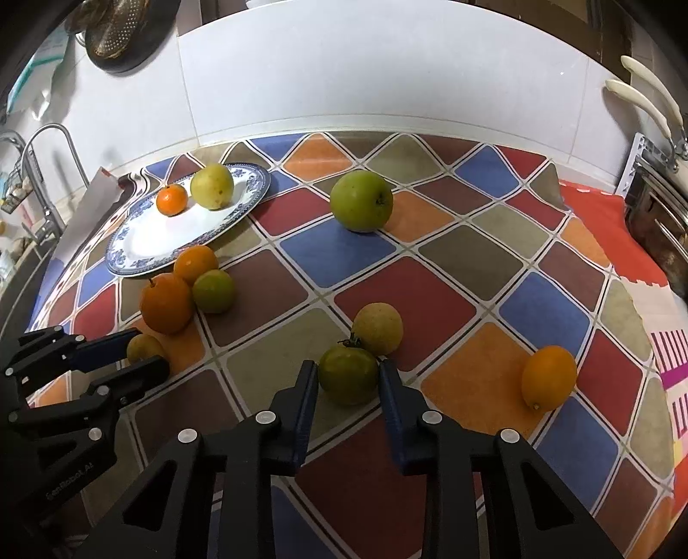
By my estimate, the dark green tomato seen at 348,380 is 4.4 inches from the camera.
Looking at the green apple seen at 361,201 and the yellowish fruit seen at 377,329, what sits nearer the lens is the yellowish fruit.
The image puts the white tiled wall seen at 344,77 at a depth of 9.8 inches.
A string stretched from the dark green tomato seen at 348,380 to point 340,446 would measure 1.3 inches.
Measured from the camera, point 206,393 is 5.0 inches away.
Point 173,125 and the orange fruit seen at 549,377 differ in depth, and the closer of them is the orange fruit seen at 549,377.
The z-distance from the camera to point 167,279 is 5.6 inches.
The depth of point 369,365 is 4.6 inches.
